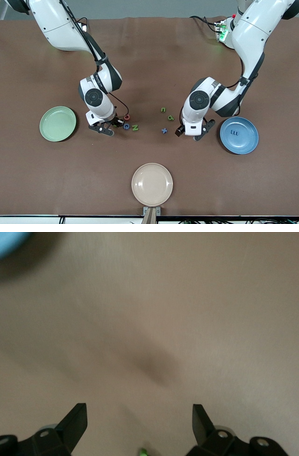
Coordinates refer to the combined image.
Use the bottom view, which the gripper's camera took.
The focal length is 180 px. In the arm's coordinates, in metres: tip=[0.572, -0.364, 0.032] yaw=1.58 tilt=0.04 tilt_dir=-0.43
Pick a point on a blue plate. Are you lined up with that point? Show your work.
Blue plate: pixel (12, 239)
Spot straight below the gripper: (141, 397)
Offset right in the picture ≈ -0.109 m
Offset up in the picture ≈ 0.156 m
Picture right, in the arm's axes = (cos(yaw), sin(yaw)) = (cos(1.58), sin(1.58)) = (-0.009, 1.000)
Picture up, in the arm's axes = (-sin(yaw), cos(yaw)) = (-1.000, -0.009)
Move = offset right × picture right + offset up × picture up = -0.109 × (-0.009, 1.000) + 0.156 × (-1.000, -0.009) = (-0.155, -0.110) m
Target = tip + move = (0.572, -0.364) + (-0.155, -0.110) = (0.417, -0.474) m
Length of the move = √((-0.155)² + (-0.110)²) = 0.190 m
Lined up (within 0.02 m)? 0.190 ≥ 0.02, so no
